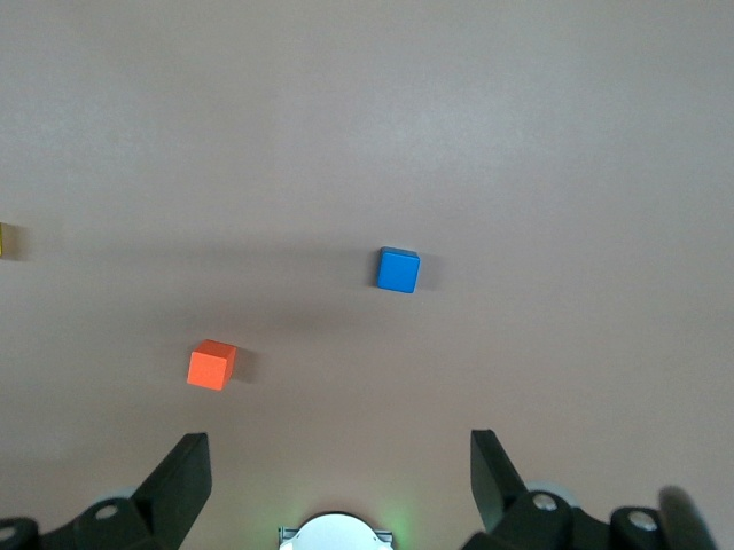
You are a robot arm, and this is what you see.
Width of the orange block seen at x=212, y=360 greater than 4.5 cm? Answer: Yes.
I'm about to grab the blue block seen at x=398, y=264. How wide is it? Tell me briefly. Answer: The blue block seen at x=398, y=264: about 5.1 cm.
